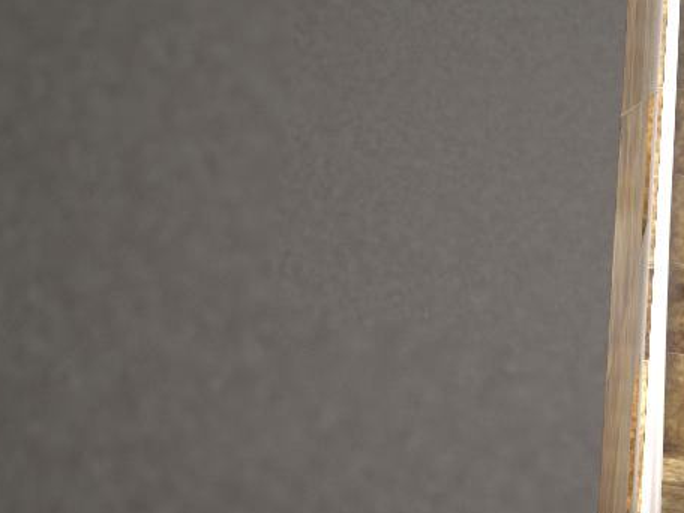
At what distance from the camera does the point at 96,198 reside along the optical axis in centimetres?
199

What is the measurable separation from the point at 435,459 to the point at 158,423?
40 cm

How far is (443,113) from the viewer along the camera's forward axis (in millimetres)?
1841

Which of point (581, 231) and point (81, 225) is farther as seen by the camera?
point (81, 225)

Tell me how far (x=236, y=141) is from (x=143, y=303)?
0.87ft

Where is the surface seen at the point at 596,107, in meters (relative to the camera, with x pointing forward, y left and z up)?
(1.79, -0.35, 0.19)

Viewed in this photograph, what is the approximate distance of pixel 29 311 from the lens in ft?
6.68

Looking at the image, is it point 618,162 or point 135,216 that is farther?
point 135,216

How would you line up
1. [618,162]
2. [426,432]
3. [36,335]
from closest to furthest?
1. [618,162]
2. [426,432]
3. [36,335]

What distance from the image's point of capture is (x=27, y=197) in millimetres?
2015

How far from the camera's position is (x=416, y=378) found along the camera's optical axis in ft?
6.23

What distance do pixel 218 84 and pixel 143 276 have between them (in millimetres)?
293

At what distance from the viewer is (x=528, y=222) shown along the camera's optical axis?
1.83 m

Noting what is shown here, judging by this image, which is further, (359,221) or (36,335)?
(36,335)

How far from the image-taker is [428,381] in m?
1.89

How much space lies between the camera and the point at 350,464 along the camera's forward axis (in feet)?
6.36

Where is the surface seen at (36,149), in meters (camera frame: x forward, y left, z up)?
(2.00, 0.45, 0.16)

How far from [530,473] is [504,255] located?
0.92ft

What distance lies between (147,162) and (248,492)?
1.55ft

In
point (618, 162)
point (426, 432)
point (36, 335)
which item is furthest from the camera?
point (36, 335)

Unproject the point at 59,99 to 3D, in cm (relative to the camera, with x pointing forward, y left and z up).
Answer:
(199, 42, 23)

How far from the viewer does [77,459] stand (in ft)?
6.70

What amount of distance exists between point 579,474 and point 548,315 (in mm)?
204
